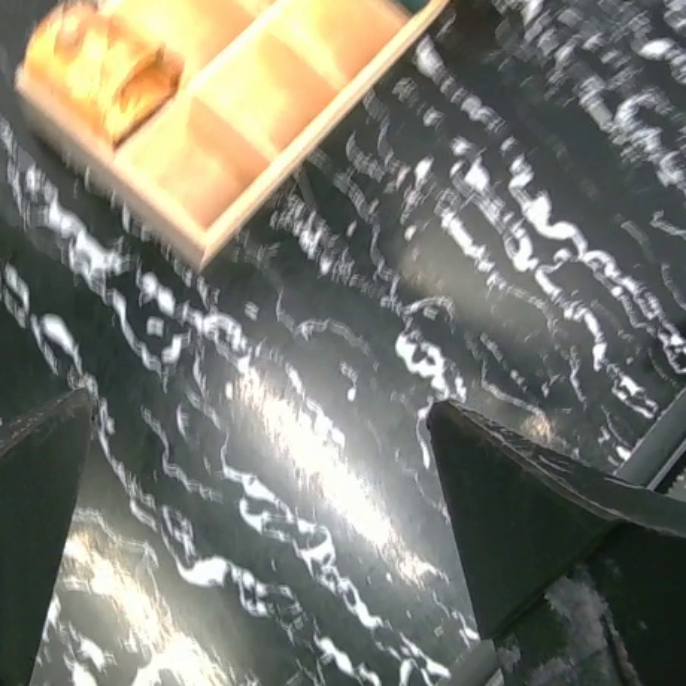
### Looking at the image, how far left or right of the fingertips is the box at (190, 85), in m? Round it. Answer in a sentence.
The lateral offset of the box at (190, 85) from the gripper fingertips is 0.05 m left.

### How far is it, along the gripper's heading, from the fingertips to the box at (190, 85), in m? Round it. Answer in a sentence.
Along the gripper's pointing direction, the box at (190, 85) lies ahead of the fingertips by 0.29 m.

